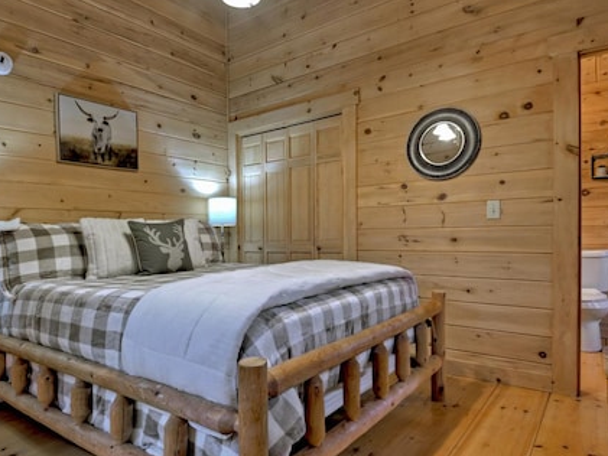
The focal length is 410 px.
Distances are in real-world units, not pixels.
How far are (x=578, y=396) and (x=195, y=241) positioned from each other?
258cm

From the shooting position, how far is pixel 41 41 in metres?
2.69

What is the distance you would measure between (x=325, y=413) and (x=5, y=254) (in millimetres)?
1921

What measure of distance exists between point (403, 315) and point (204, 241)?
5.75 feet

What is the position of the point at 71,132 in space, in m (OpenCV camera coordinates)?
(-1.67, -0.68, 2.84)

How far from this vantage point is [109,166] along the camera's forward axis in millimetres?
3051

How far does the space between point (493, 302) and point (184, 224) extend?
2159mm

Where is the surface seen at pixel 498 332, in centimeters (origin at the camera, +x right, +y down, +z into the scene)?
(123, 67, 263)

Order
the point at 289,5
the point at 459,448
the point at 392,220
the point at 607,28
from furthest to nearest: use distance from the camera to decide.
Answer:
the point at 289,5 → the point at 392,220 → the point at 607,28 → the point at 459,448

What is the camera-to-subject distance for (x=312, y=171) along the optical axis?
3.53m

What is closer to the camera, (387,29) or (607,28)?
(607,28)

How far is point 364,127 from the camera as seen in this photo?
3.21 meters

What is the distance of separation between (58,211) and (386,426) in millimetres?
2496

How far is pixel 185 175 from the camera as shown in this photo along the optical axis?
363 centimetres

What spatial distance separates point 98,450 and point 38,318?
759 millimetres

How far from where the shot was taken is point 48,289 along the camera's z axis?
1.90m

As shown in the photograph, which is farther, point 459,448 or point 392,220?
point 392,220

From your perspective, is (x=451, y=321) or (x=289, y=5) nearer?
(x=451, y=321)

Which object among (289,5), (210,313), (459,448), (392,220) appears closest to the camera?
(210,313)

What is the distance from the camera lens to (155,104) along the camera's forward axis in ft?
11.2

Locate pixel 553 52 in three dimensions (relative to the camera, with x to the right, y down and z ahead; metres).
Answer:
(1.45, -1.02, 2.51)

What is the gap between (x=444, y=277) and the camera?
9.27 ft

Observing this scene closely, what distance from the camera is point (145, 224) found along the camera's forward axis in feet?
8.63
